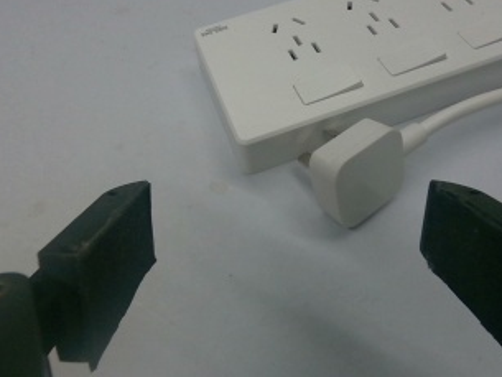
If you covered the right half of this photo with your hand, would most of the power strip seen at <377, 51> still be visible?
no
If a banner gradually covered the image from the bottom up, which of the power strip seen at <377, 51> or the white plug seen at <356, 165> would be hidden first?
the white plug
